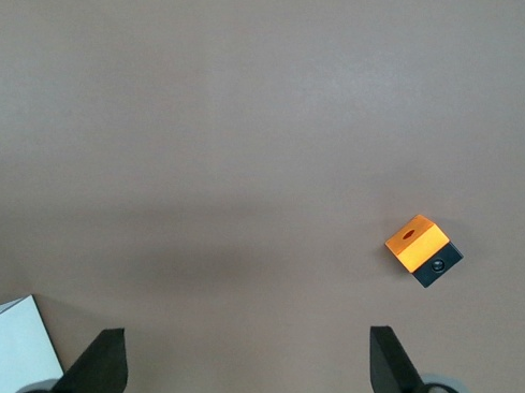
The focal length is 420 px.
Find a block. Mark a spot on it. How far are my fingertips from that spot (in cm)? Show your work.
Where the fingertips would meet: pixel (247, 333), depth ≈ 16.4 cm
Block: pixel (421, 247), depth ≈ 57.9 cm
Forward = object depth - fingertip depth = 57.9 - 16.4 = 41.5 cm
Right of the fingertips ≈ 21.5 cm
Down from the fingertips ≈ 3.2 cm
Distance = √(forward² + right² + down²) = √(41.5² + 21.5² + 3.2²) = 46.8 cm
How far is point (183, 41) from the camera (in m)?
0.626
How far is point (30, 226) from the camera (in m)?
0.669
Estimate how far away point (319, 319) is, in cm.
67.2
